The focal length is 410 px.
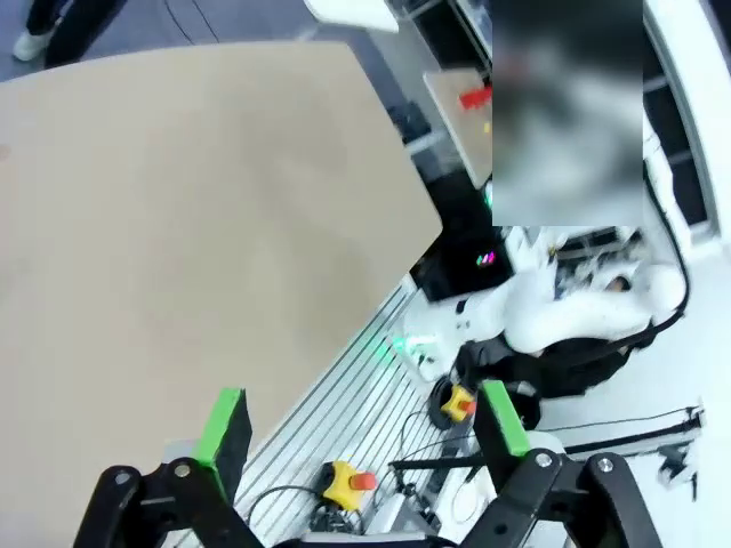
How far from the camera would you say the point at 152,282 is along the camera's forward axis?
1.515 ft

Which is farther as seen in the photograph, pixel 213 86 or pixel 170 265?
pixel 213 86

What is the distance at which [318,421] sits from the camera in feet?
2.60

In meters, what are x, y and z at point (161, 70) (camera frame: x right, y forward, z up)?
(-0.313, 0.529, 0.324)

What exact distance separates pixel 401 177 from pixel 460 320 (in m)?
0.39

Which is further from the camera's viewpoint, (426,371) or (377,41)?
(377,41)

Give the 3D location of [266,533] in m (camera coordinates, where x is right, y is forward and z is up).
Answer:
(-0.172, 0.621, -0.446)

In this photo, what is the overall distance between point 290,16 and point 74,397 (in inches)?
109.34

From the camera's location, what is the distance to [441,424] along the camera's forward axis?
1.14 metres

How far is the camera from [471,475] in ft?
3.65

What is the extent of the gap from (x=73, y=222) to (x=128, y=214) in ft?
0.25

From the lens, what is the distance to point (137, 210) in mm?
464

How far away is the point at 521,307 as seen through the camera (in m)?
0.90

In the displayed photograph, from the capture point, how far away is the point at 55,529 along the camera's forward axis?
0.28m

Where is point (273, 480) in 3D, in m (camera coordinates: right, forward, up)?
(-0.162, 0.671, -0.357)

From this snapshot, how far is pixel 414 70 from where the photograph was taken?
12.112 ft

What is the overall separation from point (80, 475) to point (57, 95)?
0.46 metres

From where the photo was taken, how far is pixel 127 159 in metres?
0.46

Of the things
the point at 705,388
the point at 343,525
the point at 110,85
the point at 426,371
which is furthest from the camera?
the point at 705,388

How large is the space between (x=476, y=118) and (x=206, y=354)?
7.507ft

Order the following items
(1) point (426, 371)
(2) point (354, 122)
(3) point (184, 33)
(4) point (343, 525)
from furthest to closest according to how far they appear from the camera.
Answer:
(3) point (184, 33) → (1) point (426, 371) → (2) point (354, 122) → (4) point (343, 525)

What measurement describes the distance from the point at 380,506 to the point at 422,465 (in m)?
0.17

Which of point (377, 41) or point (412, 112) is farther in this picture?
point (377, 41)
